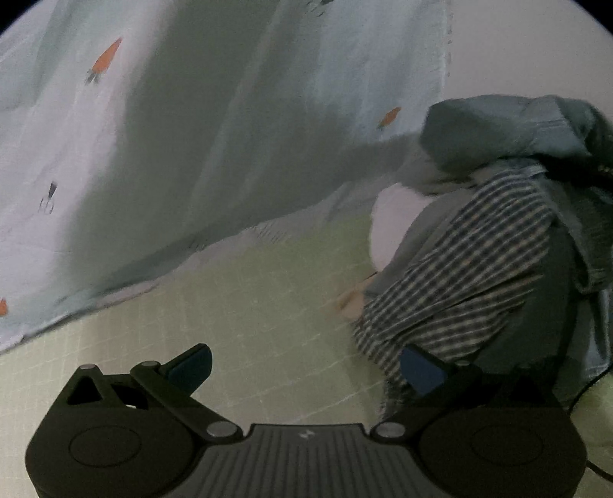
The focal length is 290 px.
Which is at less depth: point 113,330 or the blue-and-white checked shirt located at 471,283?
The blue-and-white checked shirt located at 471,283
Depth to point 319,87, please. Use inches.
About 14.5 inches
Point 453,283 further away than point 212,293?
No
I'm trying to figure out if the pale green gridded mat located at 249,313 or point 457,205 is closer to the camera. Which?
Point 457,205
Estimate the distance from the camera to point 463,290. Use inches.
About 8.5 inches
Guess how far point 105,164 is from the lens. Use inches.
About 11.4 inches
Using depth, how far is point 212,293 from the pale green gridded mat located at 249,313? Use inches.
About 3.2 inches
